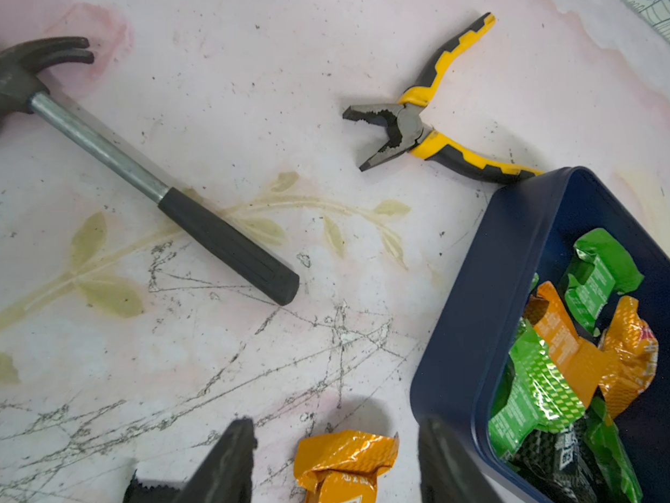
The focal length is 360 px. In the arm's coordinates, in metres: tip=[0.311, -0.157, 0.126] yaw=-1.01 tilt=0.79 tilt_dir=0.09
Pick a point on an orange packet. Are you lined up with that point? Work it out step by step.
Orange packet: pixel (626, 342)
Spot straight below the gripper: (251, 379)
Error right in the picture: about 0.292 m
Error up in the picture: about 0.012 m
Picture right, in the arm's axes = (cos(yaw), sin(yaw)) = (cos(-1.01), sin(-1.01)) = (0.532, -0.847)
Picture up, in the arm's axes = (-sin(yaw), cos(yaw)) = (0.847, 0.532)
Move = error right * picture right + error up * picture up = 0.292 * (0.532, -0.847) + 0.012 * (0.847, 0.532) = (0.166, -0.241) m
Target = tip + move = (0.311, -0.157) + (0.166, -0.241) = (0.477, -0.398) m
Distance to move = sqrt(0.166^2 + (-0.241)^2) = 0.293 m
Lined up (within 0.02 m)? 0.293 >= 0.02, so no
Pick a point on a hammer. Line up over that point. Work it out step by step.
Hammer: pixel (7, 87)
Spot straight below the gripper: (251, 379)
Error right in the picture: about -0.113 m
Error up in the picture: about 0.118 m
Picture right, in the arm's axes = (cos(yaw), sin(yaw)) = (cos(-1.01), sin(-1.01)) = (0.532, -0.847)
Picture up, in the arm's axes = (-sin(yaw), cos(yaw)) = (0.847, 0.532)
Move = error right * picture right + error up * picture up = -0.113 * (0.532, -0.847) + 0.118 * (0.847, 0.532) = (0.040, 0.158) m
Target = tip + move = (0.311, -0.157) + (0.040, 0.158) = (0.351, 0.001) m
Distance to move = sqrt(0.040^2 + 0.158^2) = 0.163 m
Lined up before moving (within 0.02 m)? 0.163 >= 0.02, so no
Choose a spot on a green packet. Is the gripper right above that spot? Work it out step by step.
Green packet: pixel (601, 272)
Spot straight below the gripper: (251, 379)
Error right in the picture: about 0.269 m
Error up in the picture: about 0.064 m
Picture right, in the arm's axes = (cos(yaw), sin(yaw)) = (cos(-1.01), sin(-1.01)) = (0.532, -0.847)
Picture up, in the arm's axes = (-sin(yaw), cos(yaw)) = (0.847, 0.532)
Move = error right * picture right + error up * picture up = 0.269 * (0.532, -0.847) + 0.064 * (0.847, 0.532) = (0.197, -0.194) m
Target = tip + move = (0.311, -0.157) + (0.197, -0.194) = (0.508, -0.351) m
Distance to move = sqrt(0.197^2 + (-0.194)^2) = 0.276 m
Lined up (within 0.02 m)? 0.276 >= 0.02, so no
